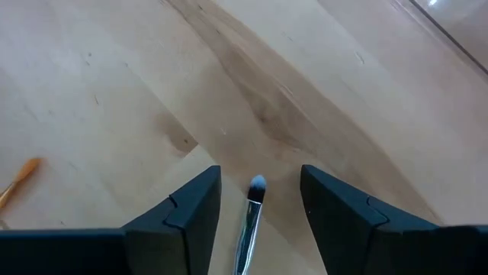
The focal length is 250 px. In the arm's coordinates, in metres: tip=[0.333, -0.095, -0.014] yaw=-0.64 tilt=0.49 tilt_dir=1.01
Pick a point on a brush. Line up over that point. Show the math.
Brush: pixel (246, 243)
Where the gripper would land: (266, 177)
Error right in the image ≈ -0.009 m
Error up in the image ≈ -0.027 m
Image right, in the arm's axes = (cos(yaw), sin(yaw)) = (cos(-0.64), sin(-0.64)) = (0.802, -0.597)
Image up, in the arm's axes = (-sin(yaw), cos(yaw)) = (0.597, 0.802)
Move = error right × image right + error up × image up = -0.009 × (0.802, -0.597) + (-0.027) × (0.597, 0.802) = (-0.023, -0.016) m
New position = tip + move = (0.333, -0.095) + (-0.023, -0.016) = (0.310, -0.111) m
Length of the move = √((-0.023)² + (-0.016)²) = 0.028 m
Lined up before moving (within 0.02 m)? 0.028 ≥ 0.02, so no
